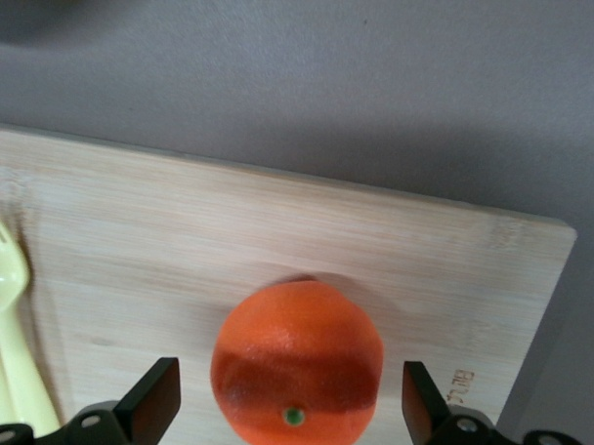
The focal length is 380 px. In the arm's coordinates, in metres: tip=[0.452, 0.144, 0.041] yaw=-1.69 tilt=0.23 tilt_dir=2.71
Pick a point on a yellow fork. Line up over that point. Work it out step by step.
Yellow fork: at (11, 323)
Where the gripper would land: (291, 381)
Error right in the picture ≈ -0.155 m
Error up in the picture ≈ 0.008 m
Picture right, in the arm's axes = (cos(yaw), sin(yaw)) = (cos(-1.69), sin(-1.69)) = (-0.119, -0.993)
Picture up, in the arm's axes = (-sin(yaw), cos(yaw)) = (0.993, -0.119)
Move = error right × picture right + error up × picture up = -0.155 × (-0.119, -0.993) + 0.008 × (0.993, -0.119) = (0.026, 0.153) m
Goal = tip + move = (0.452, 0.144) + (0.026, 0.153) = (0.478, 0.297) m
Length of the move = √(0.026² + 0.153²) = 0.155 m
Already lined up (within 0.02 m)? 0.155 ≥ 0.02, so no
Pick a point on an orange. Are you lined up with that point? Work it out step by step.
Orange: at (295, 367)
Where the gripper would land: (291, 381)
Error right in the picture ≈ 0.005 m
Error up in the picture ≈ 0.019 m
Picture right, in the arm's axes = (cos(yaw), sin(yaw)) = (cos(-1.69), sin(-1.69)) = (-0.119, -0.993)
Picture up, in the arm's axes = (-sin(yaw), cos(yaw)) = (0.993, -0.119)
Move = error right × picture right + error up × picture up = 0.005 × (-0.119, -0.993) + 0.019 × (0.993, -0.119) = (0.018, -0.007) m
Goal = tip + move = (0.452, 0.144) + (0.018, -0.007) = (0.470, 0.137) m
Length of the move = √(0.018² + (-0.007)²) = 0.019 m
Lined up (within 0.02 m)? 0.019 < 0.02, so yes
